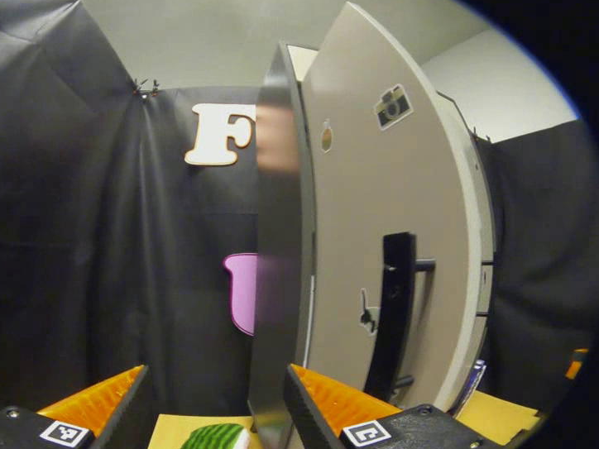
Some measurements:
Q: Report the depth value at pixel [29, 270].
[A] 115 mm [B] 164 mm [C] 235 mm [D] 335 mm
A: [C] 235 mm
Q: Report the depth value at pixel [9, 189].
[A] 301 mm [B] 729 mm [C] 193 mm [D] 468 mm
A: [C] 193 mm
Q: Report the depth value at pixel [7, 207].
[A] 67 mm [B] 113 mm [C] 40 mm [D] 190 mm
A: [D] 190 mm
Q: Report the depth value at pixel [301, 422].
[A] 40 mm [B] 92 mm [C] 61 mm
A: [B] 92 mm
Q: Report the depth value at pixel [127, 397].
[A] 77 mm [B] 37 mm
A: [A] 77 mm
Q: Report the depth value at pixel [102, 85].
[A] 458 mm [B] 756 mm
A: [A] 458 mm
Q: Could you estimate how far pixel [189, 400] is from the camera?
[A] 658 mm [B] 437 mm
A: [A] 658 mm
